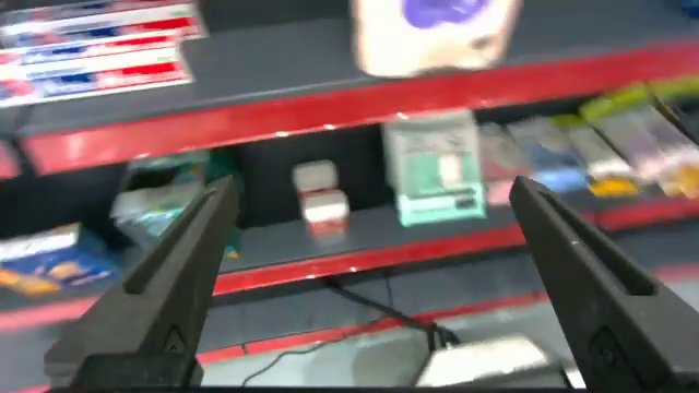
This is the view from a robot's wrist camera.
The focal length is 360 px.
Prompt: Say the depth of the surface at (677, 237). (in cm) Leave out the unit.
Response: 107.7

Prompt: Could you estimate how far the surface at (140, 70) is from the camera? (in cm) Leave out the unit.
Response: 36.8

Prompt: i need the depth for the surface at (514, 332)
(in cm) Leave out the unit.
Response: 101.5

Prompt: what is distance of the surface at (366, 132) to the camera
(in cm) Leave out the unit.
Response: 74.1

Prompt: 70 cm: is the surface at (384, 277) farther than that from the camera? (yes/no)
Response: Yes.

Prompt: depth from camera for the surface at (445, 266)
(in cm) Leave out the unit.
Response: 104.8

